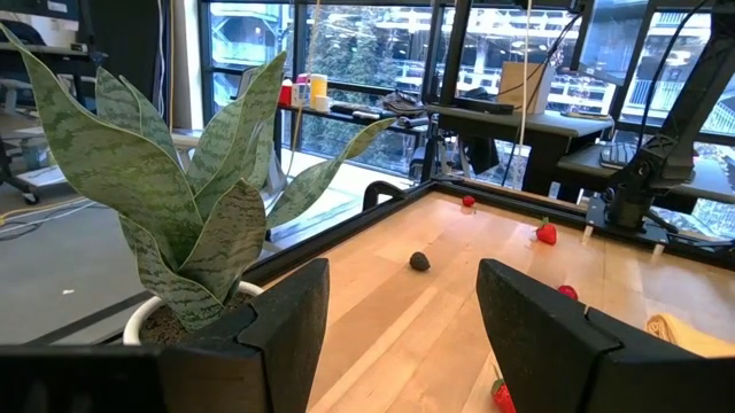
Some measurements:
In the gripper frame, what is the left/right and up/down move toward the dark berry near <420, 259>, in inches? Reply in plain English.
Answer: You'd move 2.1 inches right and 6.9 inches down.
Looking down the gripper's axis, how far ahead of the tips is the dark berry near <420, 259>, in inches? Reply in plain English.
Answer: The dark berry near <420, 259>: 13.6 inches.
